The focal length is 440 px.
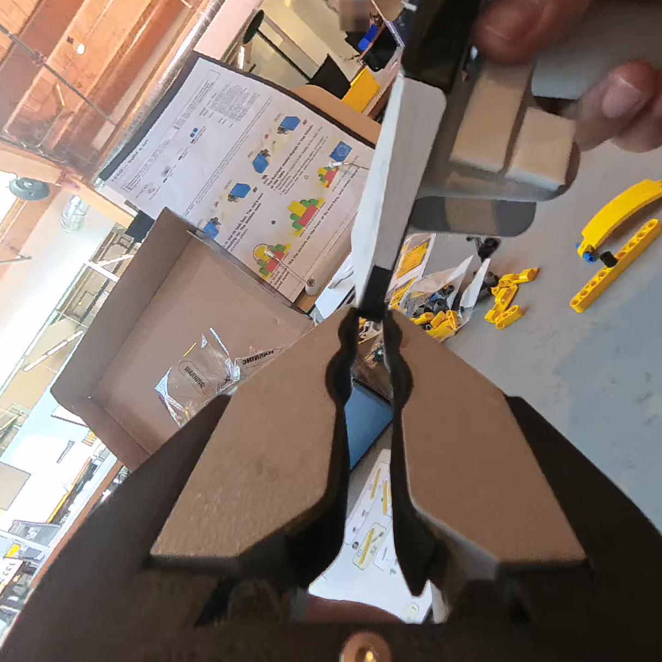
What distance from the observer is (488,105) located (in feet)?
0.42

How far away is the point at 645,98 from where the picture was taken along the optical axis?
0.13 meters

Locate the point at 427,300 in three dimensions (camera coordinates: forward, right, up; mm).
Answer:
(429, 97, 29)

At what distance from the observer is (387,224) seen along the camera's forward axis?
5.07 inches

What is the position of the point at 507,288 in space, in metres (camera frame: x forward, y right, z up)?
(0.356, 0.148, 0.035)

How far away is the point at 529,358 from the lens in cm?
29.6

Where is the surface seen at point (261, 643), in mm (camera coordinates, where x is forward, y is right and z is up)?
(50, -8, -37)

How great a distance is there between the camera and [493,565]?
0.196 ft

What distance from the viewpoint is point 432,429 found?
0.08 metres

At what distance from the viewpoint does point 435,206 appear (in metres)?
0.16

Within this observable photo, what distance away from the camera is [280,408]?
9.2cm

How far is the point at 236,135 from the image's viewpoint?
2.440 feet

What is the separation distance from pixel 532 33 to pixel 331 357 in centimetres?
10.4

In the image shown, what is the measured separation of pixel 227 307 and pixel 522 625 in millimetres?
613
